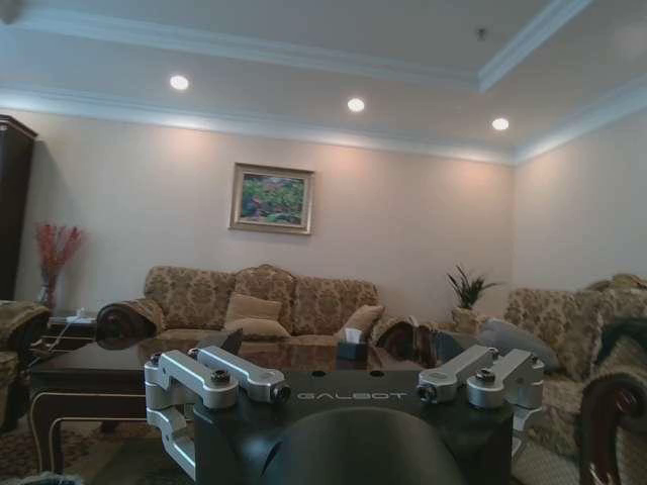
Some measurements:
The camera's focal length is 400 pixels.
<question>I need the actual distance from the spot at pixel (621, 215) to the spot at pixel (214, 98), not the on-screen one. A rough figure will do.</question>
<answer>352 centimeters</answer>
<question>How far is the spot at pixel (522, 226) from where the picture was taken? A rough figure will do.</question>
<answer>413 centimeters</answer>
<question>am i right that the spot at pixel (621, 215) is further from camera than the spot at pixel (403, 204)</question>
<answer>no</answer>
<question>How much farther from the viewer is the spot at pixel (325, 154) than the spot at pixel (242, 70)? A rough figure will do.</question>
<answer>91 centimeters</answer>
<question>At what distance from the camera does the spot at pixel (214, 98) appear? A rough figure will do.</question>
<answer>363 centimeters</answer>
<question>The spot at pixel (325, 154) and the spot at pixel (608, 149): distance? A rough figure will do.</question>
<answer>244 centimeters</answer>
<question>please estimate depth for the spot at pixel (608, 149)
A rough figure will do.</question>
<answer>318 centimeters</answer>
